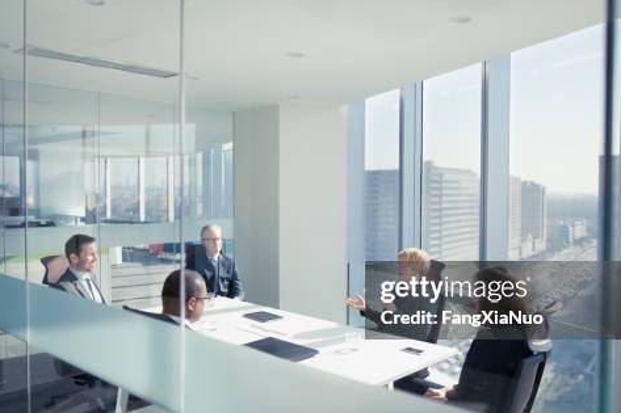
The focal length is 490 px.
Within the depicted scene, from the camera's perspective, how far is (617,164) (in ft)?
2.91

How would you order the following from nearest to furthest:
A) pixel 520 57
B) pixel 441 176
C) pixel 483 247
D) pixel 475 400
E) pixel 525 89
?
pixel 475 400 < pixel 525 89 < pixel 483 247 < pixel 520 57 < pixel 441 176

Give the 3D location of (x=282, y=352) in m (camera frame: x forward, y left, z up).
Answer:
(2.21, 0.13, -0.66)

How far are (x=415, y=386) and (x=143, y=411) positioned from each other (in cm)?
128

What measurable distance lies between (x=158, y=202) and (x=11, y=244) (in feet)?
4.09

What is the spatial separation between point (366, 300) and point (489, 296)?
1.44 meters

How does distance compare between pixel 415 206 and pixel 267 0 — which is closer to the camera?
pixel 267 0

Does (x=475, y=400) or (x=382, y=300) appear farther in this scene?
(x=382, y=300)

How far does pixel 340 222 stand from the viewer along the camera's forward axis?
6321 millimetres

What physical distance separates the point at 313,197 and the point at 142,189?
3328 mm

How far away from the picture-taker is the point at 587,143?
3.30 ft

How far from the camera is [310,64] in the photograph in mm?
4119

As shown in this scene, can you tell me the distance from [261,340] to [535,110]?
5.06ft

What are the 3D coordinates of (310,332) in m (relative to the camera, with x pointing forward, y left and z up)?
(2.90, 0.00, -0.74)

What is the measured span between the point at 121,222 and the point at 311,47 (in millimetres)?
1852

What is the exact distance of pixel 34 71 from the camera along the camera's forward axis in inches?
129

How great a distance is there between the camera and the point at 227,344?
1.63 meters

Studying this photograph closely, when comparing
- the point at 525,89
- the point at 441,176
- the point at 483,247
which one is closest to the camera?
the point at 525,89

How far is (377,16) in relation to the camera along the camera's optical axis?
3050 millimetres

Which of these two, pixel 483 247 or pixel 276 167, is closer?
pixel 483 247

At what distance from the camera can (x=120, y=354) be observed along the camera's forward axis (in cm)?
201

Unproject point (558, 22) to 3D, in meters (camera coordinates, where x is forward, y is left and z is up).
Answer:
(2.16, -1.06, 0.79)

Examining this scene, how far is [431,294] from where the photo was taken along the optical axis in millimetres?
2945
